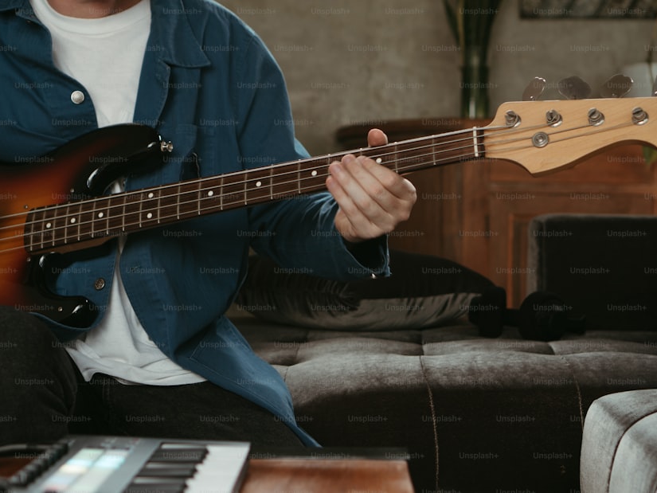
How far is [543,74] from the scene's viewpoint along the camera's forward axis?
129 inches

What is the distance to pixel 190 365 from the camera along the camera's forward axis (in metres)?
0.99

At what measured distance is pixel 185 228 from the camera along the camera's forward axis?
110 centimetres

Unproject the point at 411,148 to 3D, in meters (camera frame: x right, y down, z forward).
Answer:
(0.11, -0.13, 0.94)

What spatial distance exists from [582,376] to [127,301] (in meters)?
0.85

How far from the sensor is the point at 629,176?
2843 mm

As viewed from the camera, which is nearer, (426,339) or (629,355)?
(629,355)

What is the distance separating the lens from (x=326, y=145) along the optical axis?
10.9 feet

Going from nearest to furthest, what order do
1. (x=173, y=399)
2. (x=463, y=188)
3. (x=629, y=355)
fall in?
(x=173, y=399) < (x=629, y=355) < (x=463, y=188)

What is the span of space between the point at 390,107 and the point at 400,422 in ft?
7.27

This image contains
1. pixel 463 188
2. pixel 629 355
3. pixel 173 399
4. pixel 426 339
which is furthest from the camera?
pixel 463 188

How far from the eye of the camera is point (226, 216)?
1.12 m

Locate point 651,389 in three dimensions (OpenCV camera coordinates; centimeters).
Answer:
(51, 23, 118)

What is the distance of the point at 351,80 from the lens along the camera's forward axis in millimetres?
3308

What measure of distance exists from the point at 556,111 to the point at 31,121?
0.75 meters

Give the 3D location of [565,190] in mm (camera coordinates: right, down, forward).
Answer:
(915, -216, 2866)

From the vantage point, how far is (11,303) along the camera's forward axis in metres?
1.04

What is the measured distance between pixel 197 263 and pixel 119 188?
0.16m

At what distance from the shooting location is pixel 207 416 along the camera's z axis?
97 centimetres

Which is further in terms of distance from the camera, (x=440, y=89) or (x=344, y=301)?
(x=440, y=89)

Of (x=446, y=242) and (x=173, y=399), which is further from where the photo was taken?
(x=446, y=242)

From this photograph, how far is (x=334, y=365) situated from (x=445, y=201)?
1.50m

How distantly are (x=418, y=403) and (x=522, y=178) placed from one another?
5.83ft
